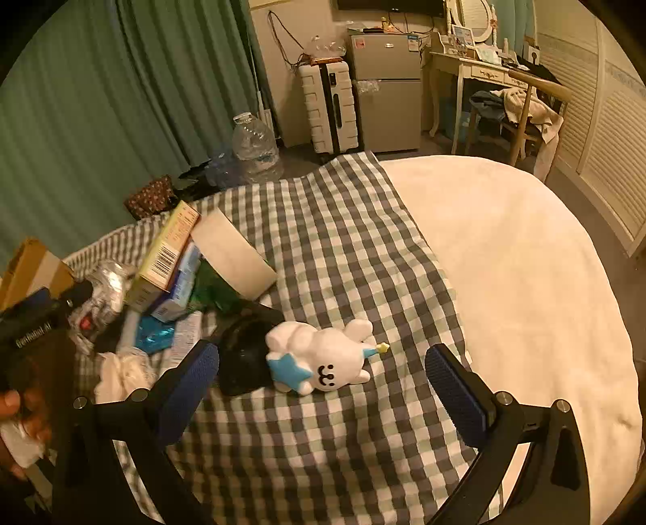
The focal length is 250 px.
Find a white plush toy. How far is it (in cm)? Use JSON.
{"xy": [306, 358], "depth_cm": 14.7}
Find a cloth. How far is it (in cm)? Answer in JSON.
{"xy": [525, 294], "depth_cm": 16.9}
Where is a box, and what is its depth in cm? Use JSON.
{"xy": [153, 278], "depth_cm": 17.3}
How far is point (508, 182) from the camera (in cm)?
26.0
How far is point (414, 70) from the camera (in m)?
0.982
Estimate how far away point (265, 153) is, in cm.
125.2
